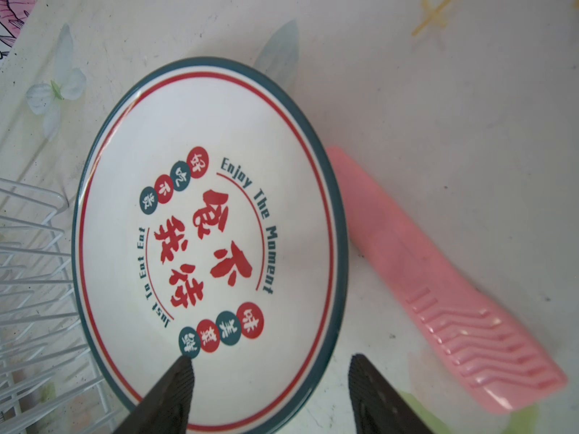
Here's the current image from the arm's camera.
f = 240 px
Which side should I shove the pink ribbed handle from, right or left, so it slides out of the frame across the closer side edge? left
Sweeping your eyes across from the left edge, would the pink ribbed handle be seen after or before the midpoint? after
